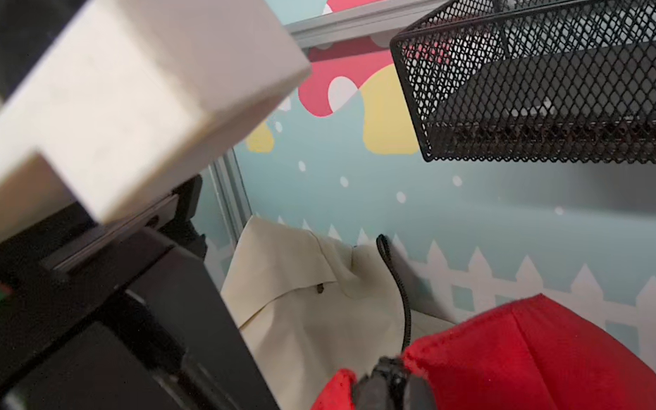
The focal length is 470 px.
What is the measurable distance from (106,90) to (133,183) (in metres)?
0.012

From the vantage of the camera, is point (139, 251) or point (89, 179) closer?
point (89, 179)

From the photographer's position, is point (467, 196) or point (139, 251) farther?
point (467, 196)

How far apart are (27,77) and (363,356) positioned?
484mm

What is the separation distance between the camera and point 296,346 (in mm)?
468

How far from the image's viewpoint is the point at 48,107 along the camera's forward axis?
2.80 inches

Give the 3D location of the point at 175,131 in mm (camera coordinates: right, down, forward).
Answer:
(-19, -9, 65)

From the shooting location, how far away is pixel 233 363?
0.133 m

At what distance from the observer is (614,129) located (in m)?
0.221

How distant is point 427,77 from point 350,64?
11.92 inches

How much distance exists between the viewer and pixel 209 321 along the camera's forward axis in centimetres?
13.5

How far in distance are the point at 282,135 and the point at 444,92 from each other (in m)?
0.454

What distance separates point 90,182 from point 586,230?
464mm

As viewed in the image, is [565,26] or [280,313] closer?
[565,26]

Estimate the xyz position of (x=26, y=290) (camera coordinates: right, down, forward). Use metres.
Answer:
(-0.065, 0.016, 0.119)

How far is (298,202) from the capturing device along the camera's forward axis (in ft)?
2.468

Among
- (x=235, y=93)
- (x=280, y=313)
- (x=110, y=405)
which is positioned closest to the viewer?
(x=235, y=93)

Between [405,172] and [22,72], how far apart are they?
520 mm

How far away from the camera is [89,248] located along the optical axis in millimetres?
133

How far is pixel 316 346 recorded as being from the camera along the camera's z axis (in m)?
0.494

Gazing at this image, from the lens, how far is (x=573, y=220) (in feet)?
1.451

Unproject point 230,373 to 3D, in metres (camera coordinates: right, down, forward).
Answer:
(-0.023, 0.039, 0.131)

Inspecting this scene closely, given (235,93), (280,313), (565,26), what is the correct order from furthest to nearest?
(280,313) > (565,26) > (235,93)
